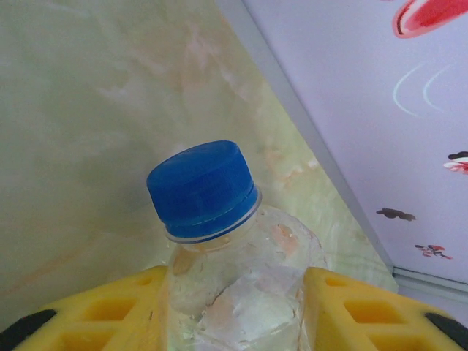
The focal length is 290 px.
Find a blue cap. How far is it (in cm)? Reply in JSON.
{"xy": [203, 191], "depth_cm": 7.5}
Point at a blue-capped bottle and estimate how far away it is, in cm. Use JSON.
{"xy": [243, 255], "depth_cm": 8.3}
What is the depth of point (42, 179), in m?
0.075
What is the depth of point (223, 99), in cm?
12.7
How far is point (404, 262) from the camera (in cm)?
51.8
